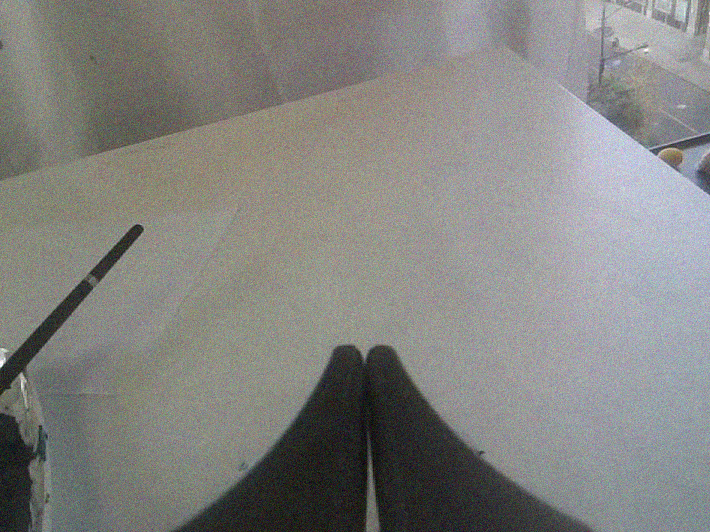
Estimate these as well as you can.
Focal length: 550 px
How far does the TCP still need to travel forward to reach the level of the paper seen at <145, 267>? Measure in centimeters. 33.0 centimeters.
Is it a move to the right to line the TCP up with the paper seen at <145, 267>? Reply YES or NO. NO.
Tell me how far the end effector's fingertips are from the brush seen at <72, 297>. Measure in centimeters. 32.1 centimeters.
